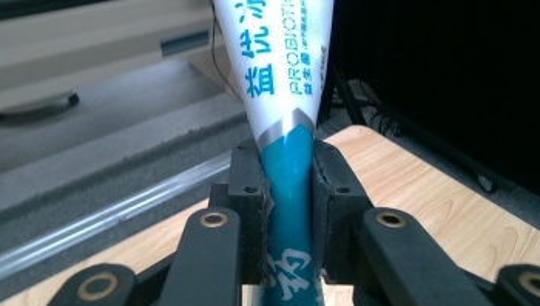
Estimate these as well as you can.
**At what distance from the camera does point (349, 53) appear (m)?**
1.60m

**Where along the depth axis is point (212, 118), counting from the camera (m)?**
1.62m

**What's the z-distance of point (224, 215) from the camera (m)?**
0.07m

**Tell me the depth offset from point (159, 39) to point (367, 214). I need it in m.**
-1.20m

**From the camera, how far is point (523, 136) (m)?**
1.09m

